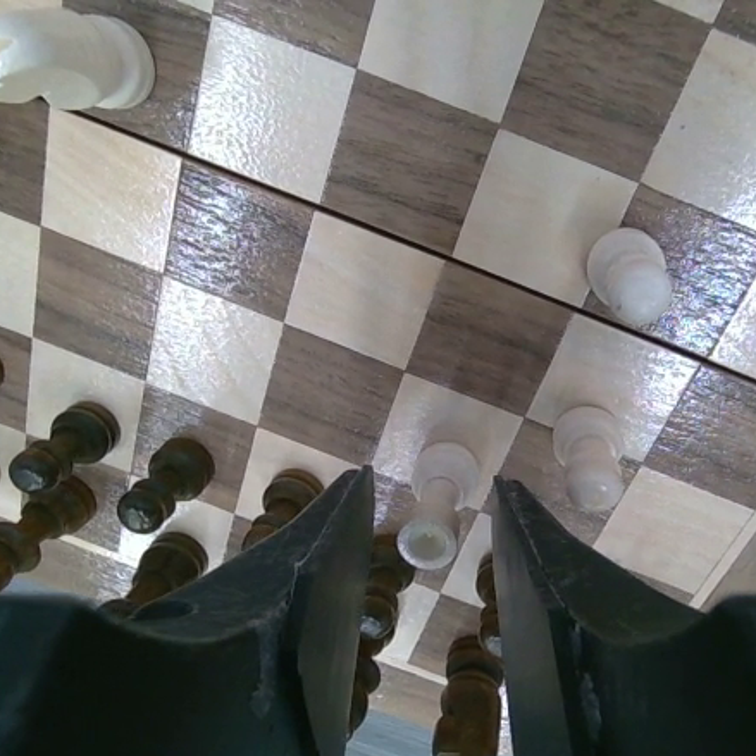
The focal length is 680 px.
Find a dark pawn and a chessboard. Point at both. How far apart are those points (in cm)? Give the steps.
Dark pawn: at (85, 434), depth ~ 16.9 cm
Chessboard: at (314, 267), depth ~ 15.1 cm
Offset in the image plane ~ 7.2 cm
Depth offset = 16.9 - 15.1 = 1.8 cm
Straight-line distance = sqrt(offset in the image plane**2 + depth offset**2) = sqrt(7.2**2 + 1.8**2) = 7.4 cm
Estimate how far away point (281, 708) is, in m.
0.07
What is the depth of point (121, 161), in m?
0.15
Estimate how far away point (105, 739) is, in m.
0.04
